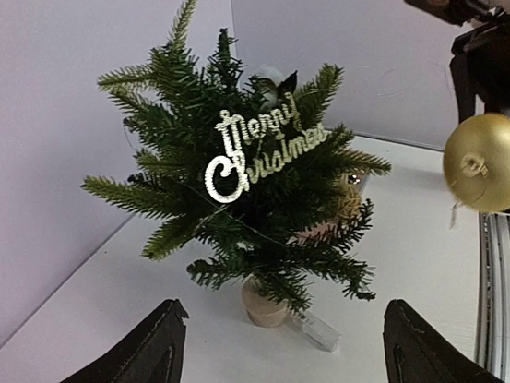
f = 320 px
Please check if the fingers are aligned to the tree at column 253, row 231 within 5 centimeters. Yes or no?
no
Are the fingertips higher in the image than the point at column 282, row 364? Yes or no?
Yes.
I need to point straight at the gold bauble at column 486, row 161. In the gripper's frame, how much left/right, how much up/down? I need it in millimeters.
Shift 102 millimeters right and 26 millimeters up.
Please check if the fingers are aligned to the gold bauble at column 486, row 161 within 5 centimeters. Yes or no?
no
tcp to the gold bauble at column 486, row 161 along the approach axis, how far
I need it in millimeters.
About 63 millimeters.
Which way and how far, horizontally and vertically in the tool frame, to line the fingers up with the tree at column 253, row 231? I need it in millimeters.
It's 27 millimeters left and 72 millimeters down.
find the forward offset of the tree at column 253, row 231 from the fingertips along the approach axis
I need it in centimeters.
Around 13.6 centimeters to go.
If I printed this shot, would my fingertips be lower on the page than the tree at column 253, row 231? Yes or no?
Yes.
